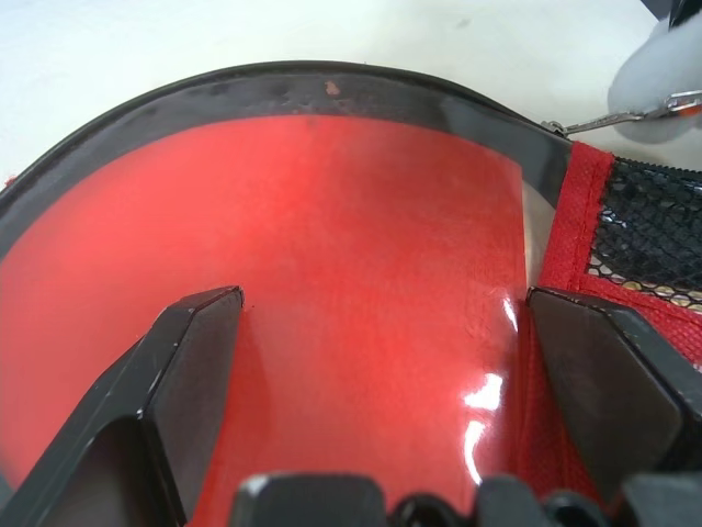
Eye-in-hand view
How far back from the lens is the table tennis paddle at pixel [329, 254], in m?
0.117

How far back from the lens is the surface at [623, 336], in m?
0.070

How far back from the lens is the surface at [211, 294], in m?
0.090

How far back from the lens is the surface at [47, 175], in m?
0.129

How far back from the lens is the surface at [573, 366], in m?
0.084

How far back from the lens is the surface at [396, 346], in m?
0.103

